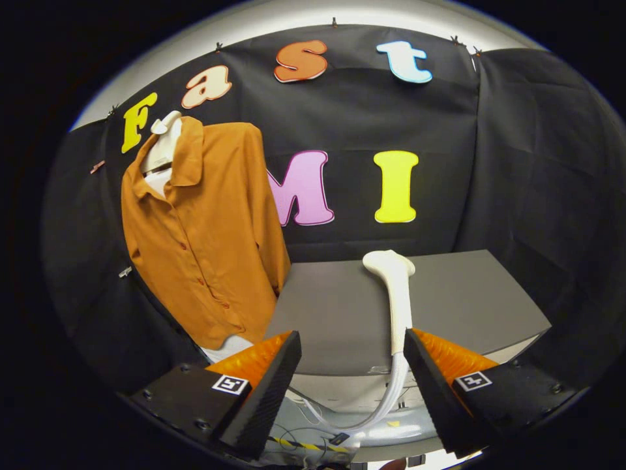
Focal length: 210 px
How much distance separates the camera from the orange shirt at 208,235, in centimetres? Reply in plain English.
Relative to the camera, the orange shirt at 208,235 sits at a depth of 38.2 centimetres.
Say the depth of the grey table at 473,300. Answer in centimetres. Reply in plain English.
The grey table at 473,300 lies at roughly 29.7 centimetres from the camera.
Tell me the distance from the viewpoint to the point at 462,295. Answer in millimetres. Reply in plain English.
Relative to the camera, the point at 462,295 sits at a depth of 318 millimetres.
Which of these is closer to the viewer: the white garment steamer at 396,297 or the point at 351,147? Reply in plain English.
Of the white garment steamer at 396,297 and the point at 351,147, the shallower in depth is the white garment steamer at 396,297.
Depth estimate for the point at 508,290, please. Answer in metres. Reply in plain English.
Looking through the camera, the point at 508,290 is about 0.282 metres away.
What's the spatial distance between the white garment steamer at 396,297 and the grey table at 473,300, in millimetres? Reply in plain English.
The Euclidean distance from the white garment steamer at 396,297 to the grey table at 473,300 measures 163 millimetres.
